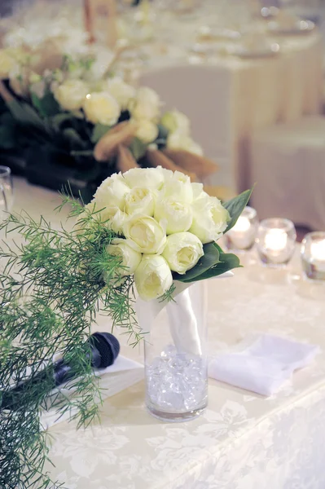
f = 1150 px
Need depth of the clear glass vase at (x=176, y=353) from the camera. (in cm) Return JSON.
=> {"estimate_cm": 158.7}
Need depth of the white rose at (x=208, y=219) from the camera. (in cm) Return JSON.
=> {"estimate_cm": 147.8}
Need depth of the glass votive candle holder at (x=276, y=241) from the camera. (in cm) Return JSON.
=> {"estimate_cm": 219.6}
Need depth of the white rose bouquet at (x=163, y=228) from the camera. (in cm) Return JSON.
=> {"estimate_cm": 144.6}
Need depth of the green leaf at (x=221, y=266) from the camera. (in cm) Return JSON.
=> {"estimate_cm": 151.8}
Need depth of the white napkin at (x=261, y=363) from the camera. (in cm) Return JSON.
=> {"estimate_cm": 175.8}
